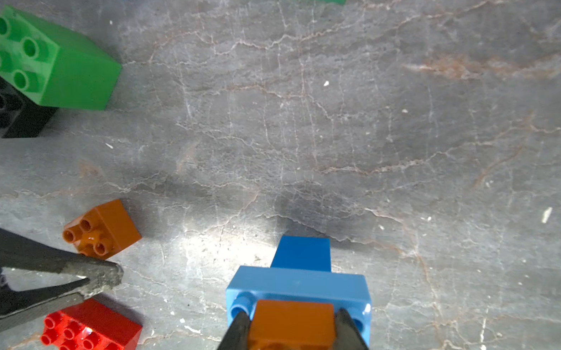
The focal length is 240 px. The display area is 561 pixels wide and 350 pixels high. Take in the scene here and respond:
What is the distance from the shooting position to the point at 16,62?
0.128 m

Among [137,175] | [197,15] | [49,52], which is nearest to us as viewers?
[49,52]

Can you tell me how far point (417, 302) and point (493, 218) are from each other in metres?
0.067

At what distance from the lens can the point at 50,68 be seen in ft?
0.412

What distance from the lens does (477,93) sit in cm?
12.6

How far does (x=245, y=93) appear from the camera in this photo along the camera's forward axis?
149 millimetres

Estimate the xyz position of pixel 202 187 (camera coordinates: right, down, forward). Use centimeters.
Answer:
(-5.3, 0.8, 16.4)

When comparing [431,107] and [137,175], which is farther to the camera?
[137,175]

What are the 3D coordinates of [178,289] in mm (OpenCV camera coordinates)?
(-76, 81, 181)

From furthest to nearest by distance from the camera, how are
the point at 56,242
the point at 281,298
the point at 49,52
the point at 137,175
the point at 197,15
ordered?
the point at 56,242 → the point at 137,175 → the point at 197,15 → the point at 49,52 → the point at 281,298

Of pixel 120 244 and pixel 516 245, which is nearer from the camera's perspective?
pixel 516 245

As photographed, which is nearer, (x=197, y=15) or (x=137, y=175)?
(x=197, y=15)

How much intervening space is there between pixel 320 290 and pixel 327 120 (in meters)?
0.088

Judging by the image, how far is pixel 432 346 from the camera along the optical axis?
153 mm

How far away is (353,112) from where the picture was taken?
13.9 cm

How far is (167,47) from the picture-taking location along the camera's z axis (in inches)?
6.01

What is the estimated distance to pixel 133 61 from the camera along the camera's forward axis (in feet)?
0.519

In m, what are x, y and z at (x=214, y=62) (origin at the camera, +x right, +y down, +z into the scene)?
(-0.040, -0.063, 0.149)

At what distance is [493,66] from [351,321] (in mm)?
140

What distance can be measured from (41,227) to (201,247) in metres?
0.133

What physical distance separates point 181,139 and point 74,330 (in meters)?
0.155

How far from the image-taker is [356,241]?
0.151 metres

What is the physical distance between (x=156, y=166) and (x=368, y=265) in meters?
0.155
